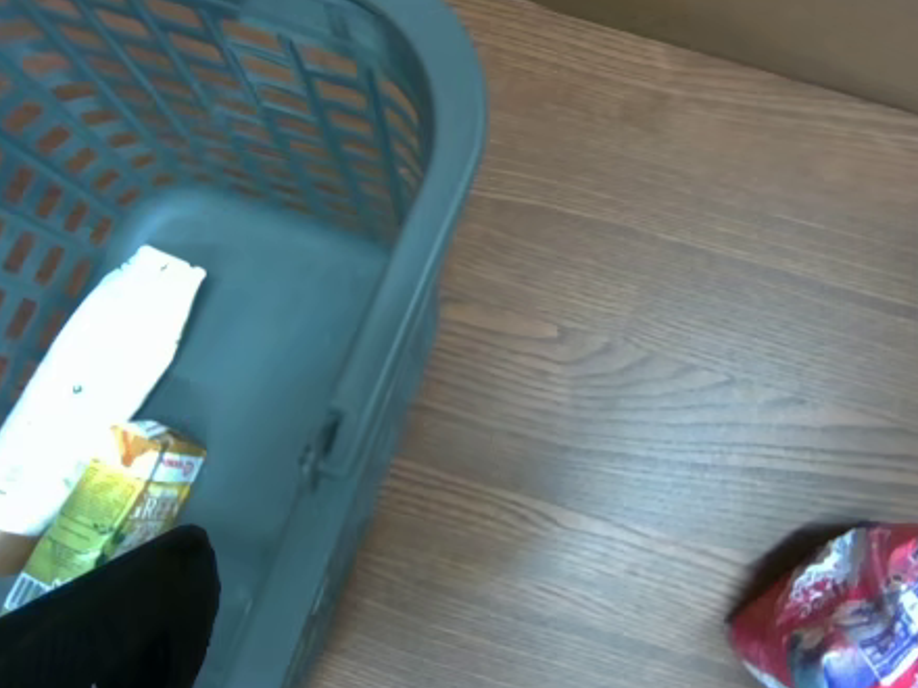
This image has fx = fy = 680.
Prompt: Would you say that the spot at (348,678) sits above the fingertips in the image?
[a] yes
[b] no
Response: b

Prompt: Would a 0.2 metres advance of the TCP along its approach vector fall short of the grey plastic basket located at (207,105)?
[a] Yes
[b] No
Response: a

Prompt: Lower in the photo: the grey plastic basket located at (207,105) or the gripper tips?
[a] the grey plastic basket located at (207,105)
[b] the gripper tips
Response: b

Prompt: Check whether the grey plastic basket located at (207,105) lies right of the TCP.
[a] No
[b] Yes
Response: a

